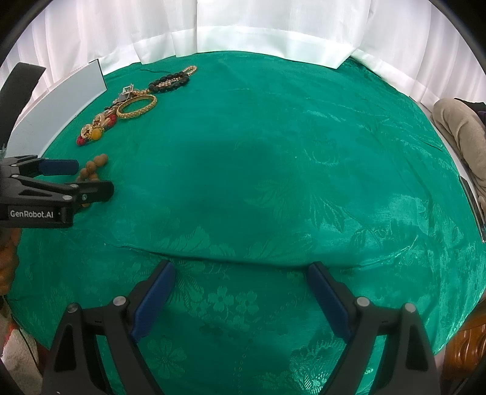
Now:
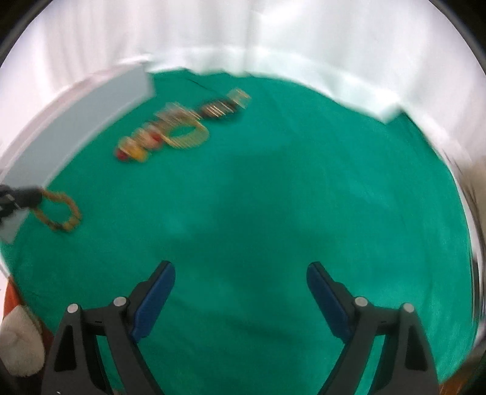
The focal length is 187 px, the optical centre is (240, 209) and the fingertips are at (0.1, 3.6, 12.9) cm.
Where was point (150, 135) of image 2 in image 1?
[105, 116]
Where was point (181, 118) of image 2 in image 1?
[133, 96]
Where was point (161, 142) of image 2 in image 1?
[115, 118]
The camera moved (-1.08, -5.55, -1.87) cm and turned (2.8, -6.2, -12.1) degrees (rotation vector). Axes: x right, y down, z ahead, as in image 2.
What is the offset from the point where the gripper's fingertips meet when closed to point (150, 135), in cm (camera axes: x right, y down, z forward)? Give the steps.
Same point in image 1: (105, 116)
Lens distortion: too large to triangulate
Depth by eye ≈ 24.9 cm
Right of the camera ≈ -13.9 cm
Down from the camera ≈ -11.5 cm
From the fingertips = (right, down, depth) - fingertips = (-13.9, -11.5, 24.9) - (0.1, 3.6, 12.9) = (-14.0, -15.1, 12.0) cm
If I closed now, would that point be between the fingertips? no
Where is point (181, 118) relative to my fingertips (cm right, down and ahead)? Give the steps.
Same point in image 1: (133, 96)
Lens distortion: too large to triangulate
Depth by eye ≈ 27.6 cm
Right of the camera ≈ -10.0 cm
Down from the camera ≈ -15.5 cm
From the fingertips = (right, down, depth) - fingertips = (-10.0, -15.5, 27.6) - (0.1, 3.6, 12.9) = (-10.1, -19.1, 14.7) cm
If I closed now, would that point be between the fingertips? no
